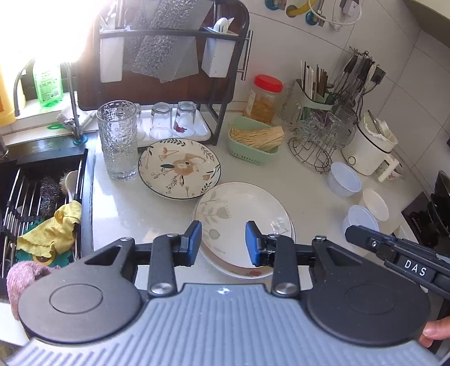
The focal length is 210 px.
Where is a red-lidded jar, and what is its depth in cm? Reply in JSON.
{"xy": [264, 98], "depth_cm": 59.3}
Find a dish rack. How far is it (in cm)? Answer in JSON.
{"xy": [184, 33], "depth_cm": 31.5}
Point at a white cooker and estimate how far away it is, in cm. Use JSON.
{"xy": [368, 146], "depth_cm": 59.5}
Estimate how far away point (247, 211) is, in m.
0.428
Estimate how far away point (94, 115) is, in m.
0.500
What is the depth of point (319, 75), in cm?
63.4
